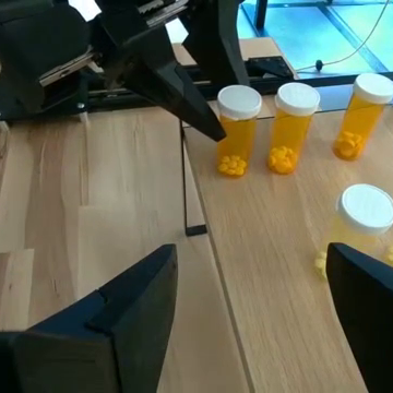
### Is 3 inches more than the distance from the fingertips to the shelf board at (x=244, y=224)? Answer yes or no.
No.

